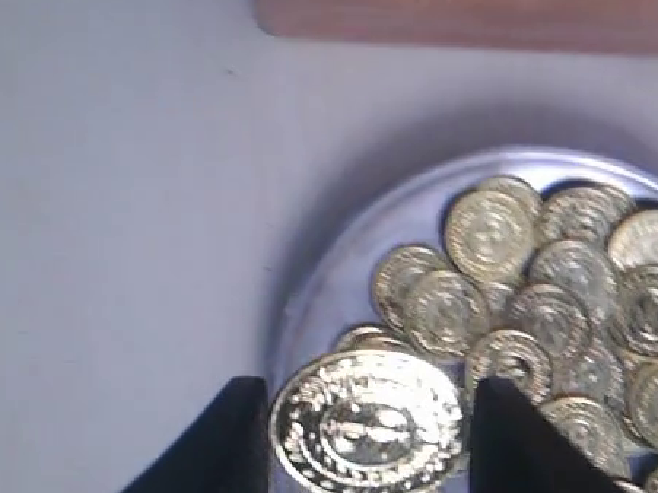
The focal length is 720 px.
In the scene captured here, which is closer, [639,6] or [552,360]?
[639,6]

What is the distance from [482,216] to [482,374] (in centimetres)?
6.0

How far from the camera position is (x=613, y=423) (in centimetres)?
27.1

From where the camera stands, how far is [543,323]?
0.889 ft

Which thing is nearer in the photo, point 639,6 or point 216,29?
point 639,6

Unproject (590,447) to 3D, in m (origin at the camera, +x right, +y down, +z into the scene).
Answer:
(0.099, 0.076, 0.270)

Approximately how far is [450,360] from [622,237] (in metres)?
0.080

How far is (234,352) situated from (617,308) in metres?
0.148

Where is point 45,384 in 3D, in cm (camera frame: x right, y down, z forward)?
(-10.8, 5.2, 28.4)

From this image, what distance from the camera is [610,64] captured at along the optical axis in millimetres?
279

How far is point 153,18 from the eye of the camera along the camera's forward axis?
283 millimetres

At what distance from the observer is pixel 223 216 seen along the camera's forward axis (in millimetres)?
282

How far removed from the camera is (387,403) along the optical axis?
11.7 cm

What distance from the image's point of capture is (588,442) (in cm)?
27.0

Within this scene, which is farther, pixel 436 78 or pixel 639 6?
pixel 436 78

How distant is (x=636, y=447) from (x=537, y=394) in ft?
0.141

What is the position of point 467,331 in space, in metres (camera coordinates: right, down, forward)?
(0.053, 0.033, 0.273)

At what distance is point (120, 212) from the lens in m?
0.284

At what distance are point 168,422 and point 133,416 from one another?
0.044ft

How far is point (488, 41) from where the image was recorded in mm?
269

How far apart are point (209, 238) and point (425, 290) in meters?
0.086
